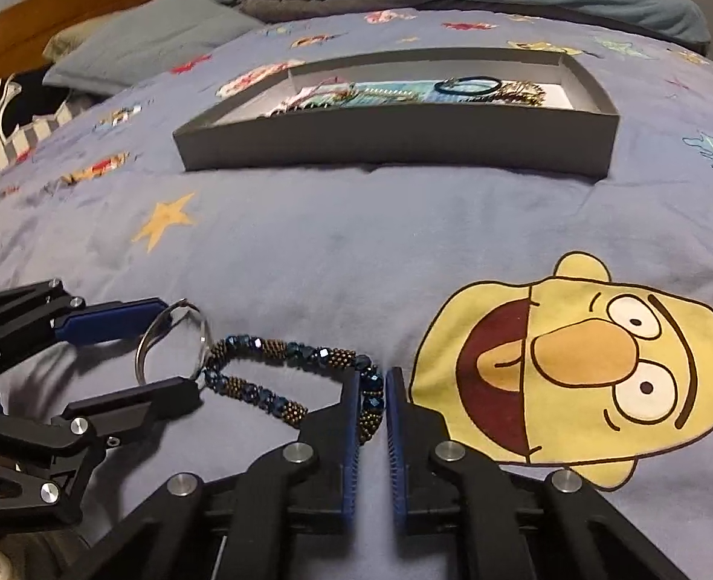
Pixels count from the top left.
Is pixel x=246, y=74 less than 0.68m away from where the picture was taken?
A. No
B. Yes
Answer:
B. Yes
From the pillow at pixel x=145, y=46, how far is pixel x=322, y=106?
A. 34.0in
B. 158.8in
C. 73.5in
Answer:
A. 34.0in
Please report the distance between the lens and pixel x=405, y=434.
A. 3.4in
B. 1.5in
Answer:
A. 3.4in
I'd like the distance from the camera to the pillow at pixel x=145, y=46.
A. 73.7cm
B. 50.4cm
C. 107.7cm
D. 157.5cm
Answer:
A. 73.7cm
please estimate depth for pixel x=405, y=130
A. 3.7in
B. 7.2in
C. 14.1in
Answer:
B. 7.2in
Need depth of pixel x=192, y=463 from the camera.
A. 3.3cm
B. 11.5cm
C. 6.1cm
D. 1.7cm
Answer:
B. 11.5cm
